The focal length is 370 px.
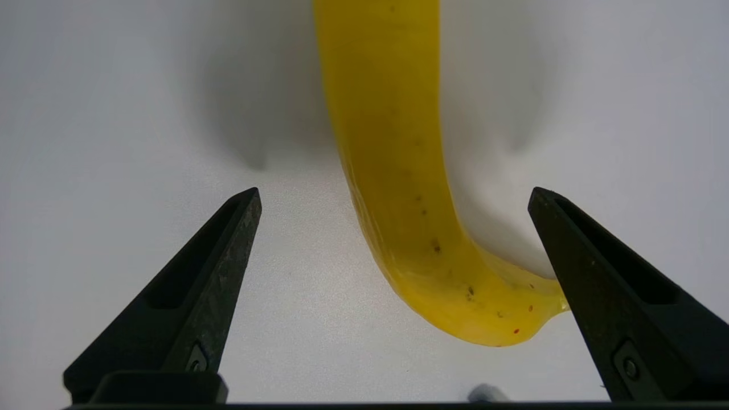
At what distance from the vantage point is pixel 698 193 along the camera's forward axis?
162mm

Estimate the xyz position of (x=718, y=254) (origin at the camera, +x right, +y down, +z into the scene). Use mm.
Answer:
(171, 23, 175)

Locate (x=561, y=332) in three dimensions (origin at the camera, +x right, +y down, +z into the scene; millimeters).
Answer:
(100, 63, 184)

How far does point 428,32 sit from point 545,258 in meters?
0.118

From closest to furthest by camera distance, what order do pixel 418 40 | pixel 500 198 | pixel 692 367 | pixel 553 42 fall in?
1. pixel 692 367
2. pixel 418 40
3. pixel 553 42
4. pixel 500 198

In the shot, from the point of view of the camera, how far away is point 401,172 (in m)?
0.107

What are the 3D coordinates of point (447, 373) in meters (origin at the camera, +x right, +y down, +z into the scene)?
(0.043, 0.085, 0.186)

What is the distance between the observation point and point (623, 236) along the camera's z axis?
166 millimetres

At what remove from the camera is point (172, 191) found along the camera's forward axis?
14.0cm

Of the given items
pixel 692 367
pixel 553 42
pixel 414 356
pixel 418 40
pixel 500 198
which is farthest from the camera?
pixel 414 356

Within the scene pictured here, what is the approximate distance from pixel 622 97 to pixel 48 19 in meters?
0.205

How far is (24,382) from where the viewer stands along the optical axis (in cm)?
16.5

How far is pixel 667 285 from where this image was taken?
79 mm

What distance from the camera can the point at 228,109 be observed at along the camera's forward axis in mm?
131

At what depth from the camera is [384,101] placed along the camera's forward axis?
0.330ft

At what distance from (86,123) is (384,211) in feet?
0.361

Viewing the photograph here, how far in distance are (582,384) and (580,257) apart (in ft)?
0.483

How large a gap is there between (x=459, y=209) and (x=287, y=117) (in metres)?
0.078

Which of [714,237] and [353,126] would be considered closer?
[353,126]

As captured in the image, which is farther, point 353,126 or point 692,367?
point 353,126

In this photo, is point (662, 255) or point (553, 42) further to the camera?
point (662, 255)

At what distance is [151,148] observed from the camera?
0.134m

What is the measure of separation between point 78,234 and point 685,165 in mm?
252
